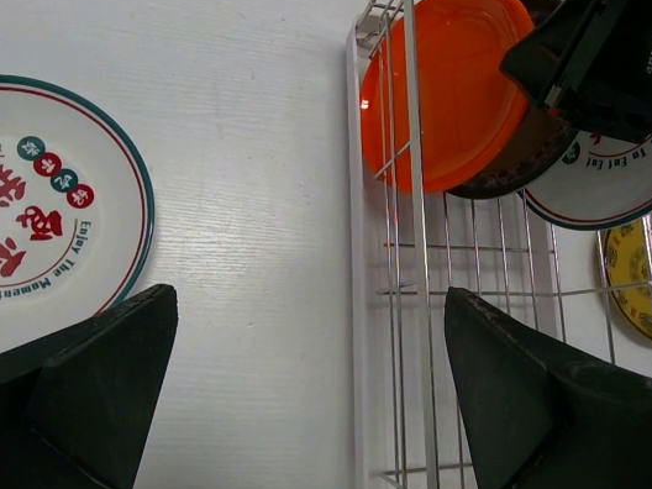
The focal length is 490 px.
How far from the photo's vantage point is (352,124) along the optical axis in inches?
16.73

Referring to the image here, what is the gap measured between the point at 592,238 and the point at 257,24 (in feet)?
1.260

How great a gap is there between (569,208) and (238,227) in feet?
0.835

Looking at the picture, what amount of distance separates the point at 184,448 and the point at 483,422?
11.45 inches

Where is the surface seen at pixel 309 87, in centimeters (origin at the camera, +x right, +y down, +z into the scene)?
(-1.5, -14.0, 43.1)

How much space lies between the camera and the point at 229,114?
405 millimetres

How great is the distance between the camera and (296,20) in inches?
17.35

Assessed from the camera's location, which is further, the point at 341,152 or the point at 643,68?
the point at 341,152

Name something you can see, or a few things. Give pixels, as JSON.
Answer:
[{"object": "dish rack", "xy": [417, 313]}]

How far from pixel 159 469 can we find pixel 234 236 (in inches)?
6.97

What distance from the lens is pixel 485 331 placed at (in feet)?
0.358

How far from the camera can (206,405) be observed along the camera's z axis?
14.00 inches

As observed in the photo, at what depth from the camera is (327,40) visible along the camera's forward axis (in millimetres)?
445

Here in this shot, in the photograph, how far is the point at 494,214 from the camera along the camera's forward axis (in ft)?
1.479

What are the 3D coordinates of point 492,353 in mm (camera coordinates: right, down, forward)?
(36, 24, 105)

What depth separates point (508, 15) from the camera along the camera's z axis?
1.001 ft

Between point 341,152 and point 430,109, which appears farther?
point 341,152

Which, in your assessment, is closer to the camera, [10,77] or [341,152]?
[10,77]
